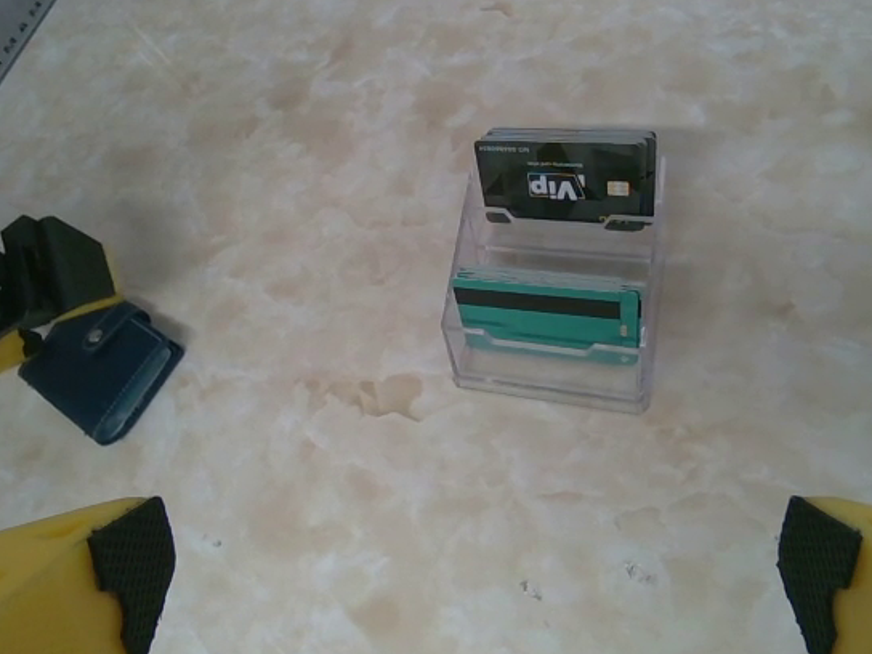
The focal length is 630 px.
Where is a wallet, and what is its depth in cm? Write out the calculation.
Location: (104, 363)
Edge pixels: (62, 413), (146, 313)
Size in the image = √((146 − 62)² + (413 − 313)²) = 131 px
Physical size ≈ 8.1 cm
Distance = focal length × physical size / size in the image = 630 × 8.1 / 131 = 39.0 cm
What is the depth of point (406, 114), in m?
0.46
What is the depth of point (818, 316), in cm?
32.4
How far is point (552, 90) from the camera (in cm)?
43.6
